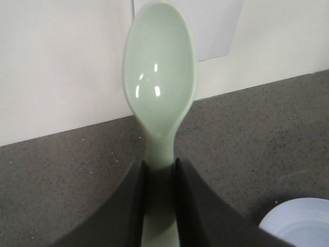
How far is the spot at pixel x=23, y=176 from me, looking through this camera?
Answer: Roughly 47.9 centimeters
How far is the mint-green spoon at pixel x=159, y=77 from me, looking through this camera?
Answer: Roughly 13.1 centimeters
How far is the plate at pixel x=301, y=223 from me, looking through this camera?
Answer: Roughly 39.7 centimeters
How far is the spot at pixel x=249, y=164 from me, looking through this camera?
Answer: Roughly 48.0 centimeters
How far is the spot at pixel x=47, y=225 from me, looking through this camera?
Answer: Roughly 41.8 centimeters
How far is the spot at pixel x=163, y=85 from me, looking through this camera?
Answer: Roughly 13.0 centimeters
